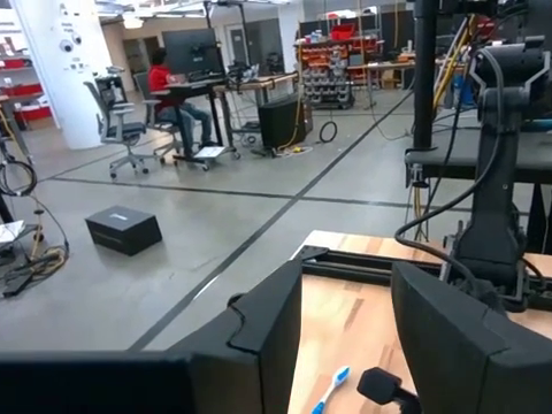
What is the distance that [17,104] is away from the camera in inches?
237.94

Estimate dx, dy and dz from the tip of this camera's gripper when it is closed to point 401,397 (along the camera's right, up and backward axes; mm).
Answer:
(119, -192, -290)

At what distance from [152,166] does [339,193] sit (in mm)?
2626

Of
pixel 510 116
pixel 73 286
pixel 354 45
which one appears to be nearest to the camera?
pixel 510 116

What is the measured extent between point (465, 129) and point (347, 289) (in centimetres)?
67.6

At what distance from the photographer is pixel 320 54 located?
565.3 cm

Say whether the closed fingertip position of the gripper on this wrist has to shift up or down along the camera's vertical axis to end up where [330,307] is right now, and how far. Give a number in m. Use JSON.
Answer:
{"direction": "down", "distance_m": 0.161}

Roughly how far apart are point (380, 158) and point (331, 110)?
242.2 cm

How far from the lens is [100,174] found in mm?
4770

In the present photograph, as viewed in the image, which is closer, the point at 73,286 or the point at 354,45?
the point at 73,286

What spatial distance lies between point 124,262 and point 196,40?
2.525 meters

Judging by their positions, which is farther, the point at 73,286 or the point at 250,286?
the point at 73,286

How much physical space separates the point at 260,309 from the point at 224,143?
199.58 inches

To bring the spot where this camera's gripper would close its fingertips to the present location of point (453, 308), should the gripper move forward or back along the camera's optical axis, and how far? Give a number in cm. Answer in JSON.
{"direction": "back", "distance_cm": 3.6}

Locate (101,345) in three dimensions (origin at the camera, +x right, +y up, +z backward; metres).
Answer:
(-0.871, -0.699, -1.951)

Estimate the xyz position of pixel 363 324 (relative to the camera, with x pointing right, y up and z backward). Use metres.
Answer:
(0.148, -0.197, -0.609)

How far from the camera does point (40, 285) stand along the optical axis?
2578 mm

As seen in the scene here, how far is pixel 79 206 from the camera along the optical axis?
3.828 metres

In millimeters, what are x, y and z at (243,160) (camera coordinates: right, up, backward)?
(-383, 560, -4568)

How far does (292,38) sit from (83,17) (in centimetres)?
285.2

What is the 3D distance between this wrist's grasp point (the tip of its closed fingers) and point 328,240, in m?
0.765

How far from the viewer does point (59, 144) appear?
6123 millimetres

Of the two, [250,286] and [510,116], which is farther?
[250,286]

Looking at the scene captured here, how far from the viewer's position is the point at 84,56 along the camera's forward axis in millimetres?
5297

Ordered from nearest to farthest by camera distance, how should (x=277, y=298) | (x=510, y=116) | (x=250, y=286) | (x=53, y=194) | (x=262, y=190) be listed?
(x=277, y=298), (x=510, y=116), (x=250, y=286), (x=262, y=190), (x=53, y=194)

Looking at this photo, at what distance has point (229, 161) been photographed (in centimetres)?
459.2

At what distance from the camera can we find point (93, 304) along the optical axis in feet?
7.573
